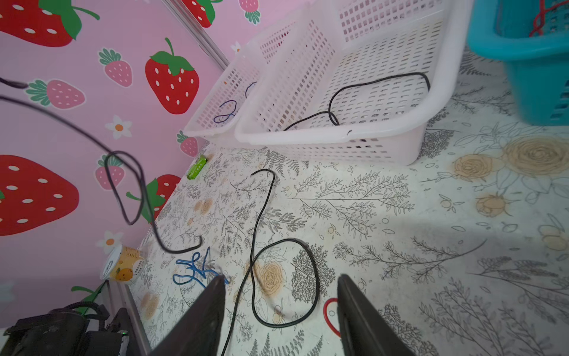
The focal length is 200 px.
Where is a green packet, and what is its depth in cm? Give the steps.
Pixel: (194, 169)
Edges: (188, 178), (204, 156)
Size in the image = sqrt((204 - 188)^2 + (178 - 156)^2) = 27 px
Actual size: about 7.5 cm
Depth = focal length * actual size / size in the image = 200 * 7.5 / 27 = 55.6 cm
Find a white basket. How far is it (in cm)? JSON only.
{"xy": [360, 41], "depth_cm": 40.7}
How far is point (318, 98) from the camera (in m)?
0.40
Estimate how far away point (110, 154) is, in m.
0.57
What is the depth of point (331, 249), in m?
0.23
